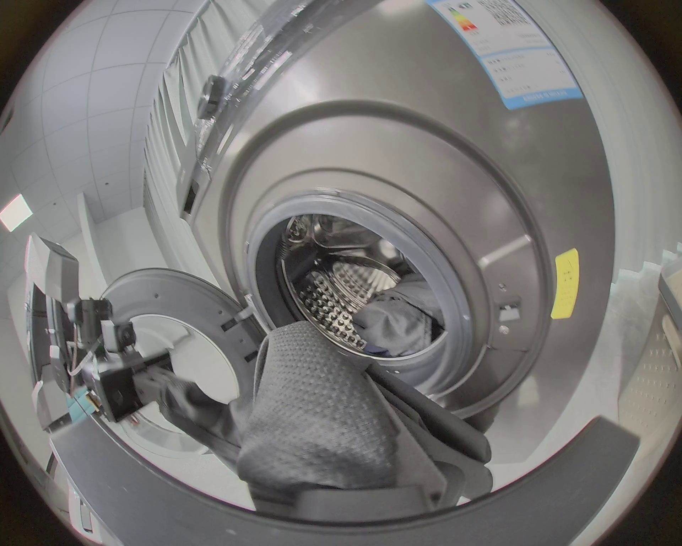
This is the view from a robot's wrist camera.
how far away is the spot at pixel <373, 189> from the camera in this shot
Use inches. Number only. 5.3
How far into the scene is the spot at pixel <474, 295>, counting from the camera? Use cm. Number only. 12.8
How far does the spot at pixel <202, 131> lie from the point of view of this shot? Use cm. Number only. 17.8
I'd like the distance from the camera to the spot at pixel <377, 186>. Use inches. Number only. 5.2
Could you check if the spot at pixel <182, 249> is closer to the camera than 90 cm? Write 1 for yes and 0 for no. 0
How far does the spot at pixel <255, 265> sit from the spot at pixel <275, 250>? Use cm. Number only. 4.4
